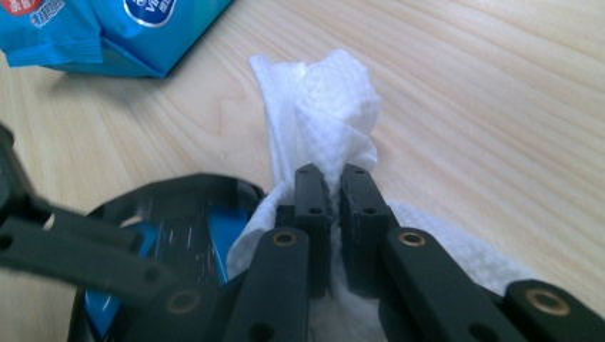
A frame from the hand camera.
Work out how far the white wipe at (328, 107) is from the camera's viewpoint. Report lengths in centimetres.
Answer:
Along the camera's viewing axis, the white wipe at (328, 107) is 8.7 centimetres out.
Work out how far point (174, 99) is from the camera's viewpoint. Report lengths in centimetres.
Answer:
Along the camera's viewing axis, point (174, 99) is 17.7 centimetres out.
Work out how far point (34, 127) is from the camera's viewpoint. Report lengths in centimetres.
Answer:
Along the camera's viewing axis, point (34, 127) is 20.3 centimetres out.
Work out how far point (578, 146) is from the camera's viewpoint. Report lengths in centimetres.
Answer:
Along the camera's viewing axis, point (578, 146) is 10.5 centimetres out.
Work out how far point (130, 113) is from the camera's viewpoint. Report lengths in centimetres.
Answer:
Along the camera's viewing axis, point (130, 113) is 18.2 centimetres out.
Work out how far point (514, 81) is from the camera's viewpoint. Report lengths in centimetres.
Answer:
Along the camera's viewing axis, point (514, 81) is 12.4 centimetres out.
